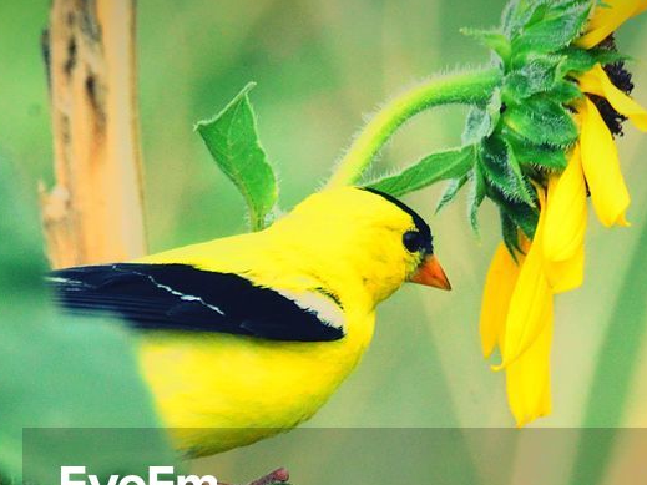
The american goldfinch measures 0.05 m across.
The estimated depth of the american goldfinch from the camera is 0.50 m.
